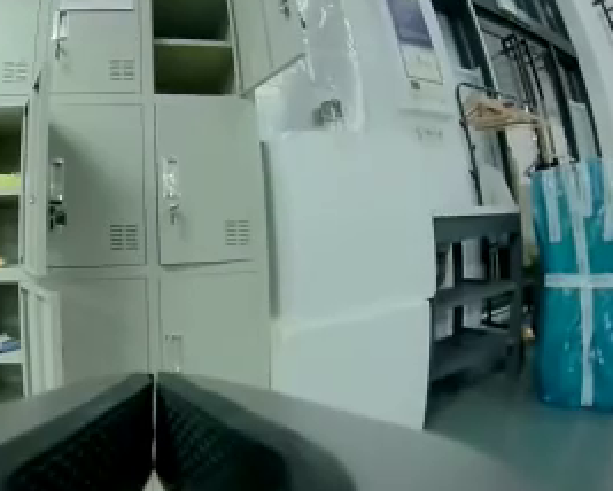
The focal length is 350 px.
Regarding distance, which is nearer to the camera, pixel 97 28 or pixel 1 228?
pixel 97 28

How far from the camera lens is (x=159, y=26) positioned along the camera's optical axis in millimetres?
990

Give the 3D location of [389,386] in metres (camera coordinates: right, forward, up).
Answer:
(0.257, 1.065, -0.408)

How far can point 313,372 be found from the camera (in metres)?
0.938

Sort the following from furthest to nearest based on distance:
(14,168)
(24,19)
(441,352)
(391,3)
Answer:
(391,3), (441,352), (14,168), (24,19)

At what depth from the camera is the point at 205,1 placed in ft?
3.120

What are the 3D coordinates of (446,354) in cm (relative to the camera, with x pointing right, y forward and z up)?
(64.8, 165.7, -48.5)

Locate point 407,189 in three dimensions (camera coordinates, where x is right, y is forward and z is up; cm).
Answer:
(30.9, 110.7, 16.3)

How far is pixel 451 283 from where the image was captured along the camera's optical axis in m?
1.880

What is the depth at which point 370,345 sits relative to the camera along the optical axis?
1022 millimetres

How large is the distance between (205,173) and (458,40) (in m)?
3.011

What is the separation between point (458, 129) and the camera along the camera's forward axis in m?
2.067

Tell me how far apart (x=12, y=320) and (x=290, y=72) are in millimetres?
1262

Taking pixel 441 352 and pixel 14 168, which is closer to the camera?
pixel 14 168

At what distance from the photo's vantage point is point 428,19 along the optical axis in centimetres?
203.0

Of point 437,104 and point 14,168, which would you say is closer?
point 14,168

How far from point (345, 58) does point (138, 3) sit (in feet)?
2.353

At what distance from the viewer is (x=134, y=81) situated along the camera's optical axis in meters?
0.749

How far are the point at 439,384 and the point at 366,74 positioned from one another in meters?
1.503

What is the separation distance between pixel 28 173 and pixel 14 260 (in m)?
0.559

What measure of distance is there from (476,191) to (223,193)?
1737 mm

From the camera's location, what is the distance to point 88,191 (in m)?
0.693

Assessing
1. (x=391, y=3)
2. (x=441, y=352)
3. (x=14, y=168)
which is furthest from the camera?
(x=391, y=3)
